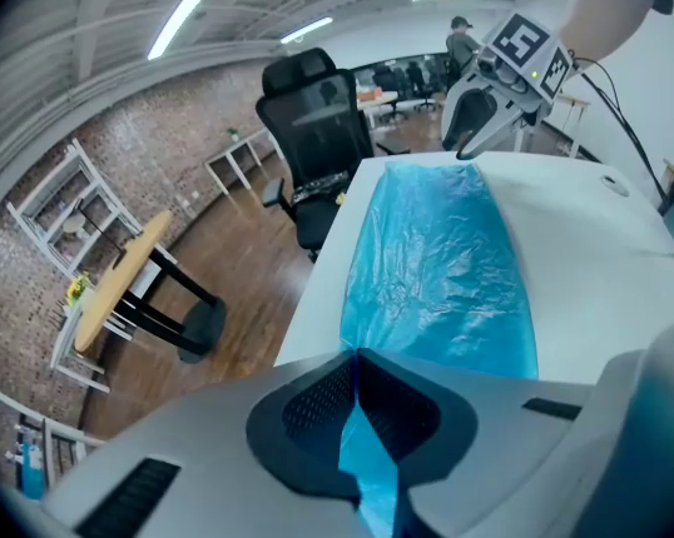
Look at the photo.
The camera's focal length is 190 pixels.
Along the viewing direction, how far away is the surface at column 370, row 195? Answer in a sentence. The camera is 26.9 centimeters from the surface at column 370, row 195.
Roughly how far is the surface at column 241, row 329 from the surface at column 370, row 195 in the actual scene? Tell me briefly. approx 126.6 centimeters
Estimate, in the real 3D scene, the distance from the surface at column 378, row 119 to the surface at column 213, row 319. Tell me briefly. Around 450.3 centimeters, point to point.
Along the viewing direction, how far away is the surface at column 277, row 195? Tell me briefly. Looks like 70.6 centimeters.
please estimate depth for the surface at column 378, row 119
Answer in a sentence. The camera is 329.5 centimeters from the surface at column 378, row 119.
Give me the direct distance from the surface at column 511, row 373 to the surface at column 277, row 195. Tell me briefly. About 80.1 centimeters.
